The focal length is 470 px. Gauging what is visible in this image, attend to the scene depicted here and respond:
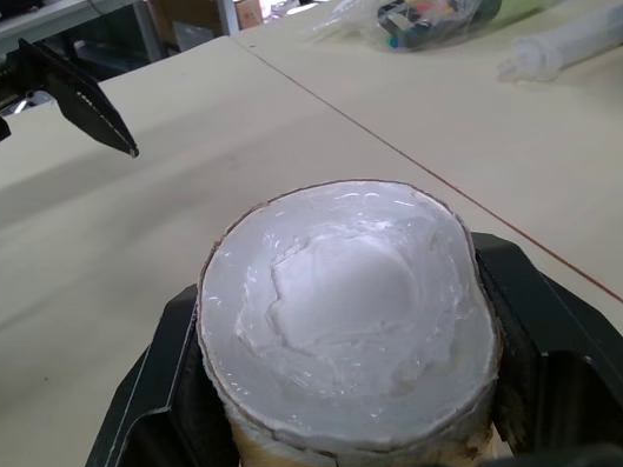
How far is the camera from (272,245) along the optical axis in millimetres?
79

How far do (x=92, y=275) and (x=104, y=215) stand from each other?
64 millimetres

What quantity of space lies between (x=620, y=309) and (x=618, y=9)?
1.025 feet

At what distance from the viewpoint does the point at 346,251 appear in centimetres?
7.5

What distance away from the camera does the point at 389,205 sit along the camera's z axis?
0.08m

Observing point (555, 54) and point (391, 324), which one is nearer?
point (391, 324)

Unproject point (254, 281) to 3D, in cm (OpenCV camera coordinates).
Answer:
(-0.9, 0.8, 7.4)

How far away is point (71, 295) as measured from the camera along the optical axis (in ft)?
0.99

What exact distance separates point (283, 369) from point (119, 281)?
0.28m

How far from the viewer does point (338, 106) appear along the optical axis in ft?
1.51

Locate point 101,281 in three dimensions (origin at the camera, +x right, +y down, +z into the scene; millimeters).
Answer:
(-142, 33, 310)

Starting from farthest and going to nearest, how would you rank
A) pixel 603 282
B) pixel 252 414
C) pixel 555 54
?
pixel 555 54 > pixel 603 282 > pixel 252 414

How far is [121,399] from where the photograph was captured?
61mm

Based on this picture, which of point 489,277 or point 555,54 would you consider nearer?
point 489,277

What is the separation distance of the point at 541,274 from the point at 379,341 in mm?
27

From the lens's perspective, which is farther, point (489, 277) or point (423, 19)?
point (423, 19)

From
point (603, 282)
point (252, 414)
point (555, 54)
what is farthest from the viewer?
point (555, 54)

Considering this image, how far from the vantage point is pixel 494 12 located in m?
0.49

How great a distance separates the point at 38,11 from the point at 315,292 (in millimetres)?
1205

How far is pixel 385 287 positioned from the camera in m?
0.07

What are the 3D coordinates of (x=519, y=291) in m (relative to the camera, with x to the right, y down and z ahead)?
(0.030, 0.008, 0.067)

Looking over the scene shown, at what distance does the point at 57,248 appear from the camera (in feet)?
1.10

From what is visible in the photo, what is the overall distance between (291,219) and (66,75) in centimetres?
20.0
